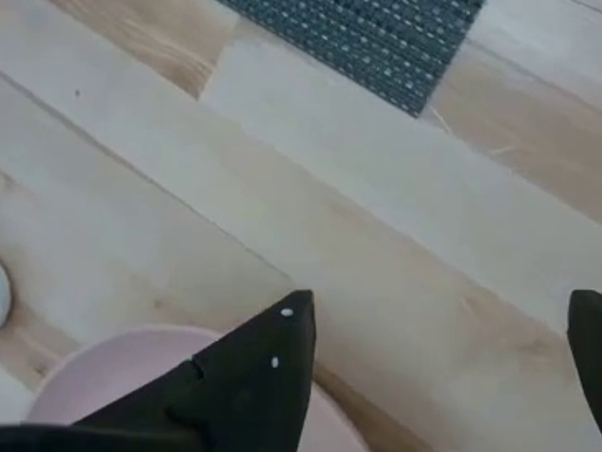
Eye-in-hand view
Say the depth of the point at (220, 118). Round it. 25cm.
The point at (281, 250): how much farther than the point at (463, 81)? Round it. 4cm.
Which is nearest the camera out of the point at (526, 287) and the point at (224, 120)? The point at (526, 287).
